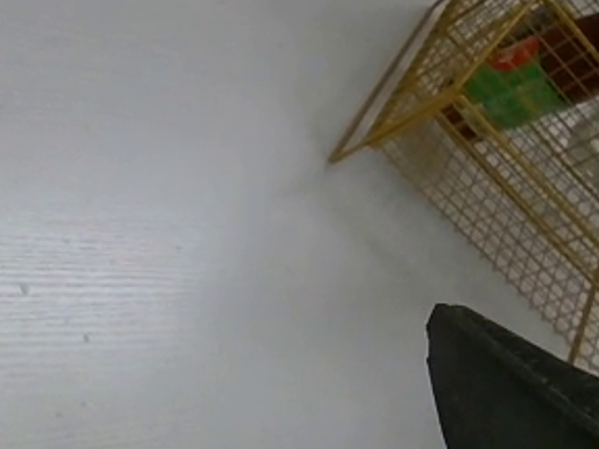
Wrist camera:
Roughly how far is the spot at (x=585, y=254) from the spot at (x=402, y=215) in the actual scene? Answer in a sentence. I'd say 20.0 cm.
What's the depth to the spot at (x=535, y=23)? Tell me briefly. About 60.2 cm from the camera.
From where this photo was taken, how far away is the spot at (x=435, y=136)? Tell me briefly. Estimated at 63.2 cm.
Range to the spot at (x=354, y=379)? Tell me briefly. 51.3 cm or so.
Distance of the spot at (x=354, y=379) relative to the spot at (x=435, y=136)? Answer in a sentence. It's about 21.4 cm.
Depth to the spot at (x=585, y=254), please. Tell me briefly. 69.8 cm from the camera.
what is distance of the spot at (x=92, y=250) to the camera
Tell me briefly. Roughly 43.3 cm from the viewpoint.
